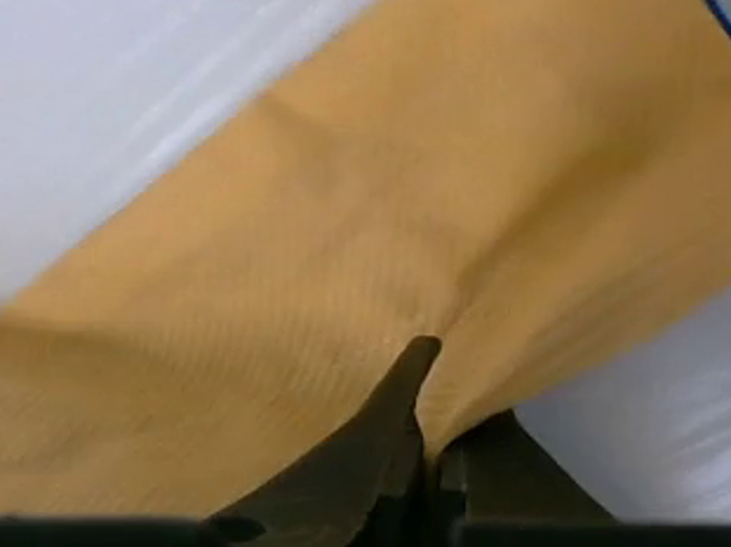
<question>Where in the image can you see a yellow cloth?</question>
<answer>[419, 179]</answer>
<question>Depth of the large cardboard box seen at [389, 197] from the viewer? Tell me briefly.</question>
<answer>I can't see the large cardboard box here.</answer>
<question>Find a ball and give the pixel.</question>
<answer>I can't see the ball here.</answer>
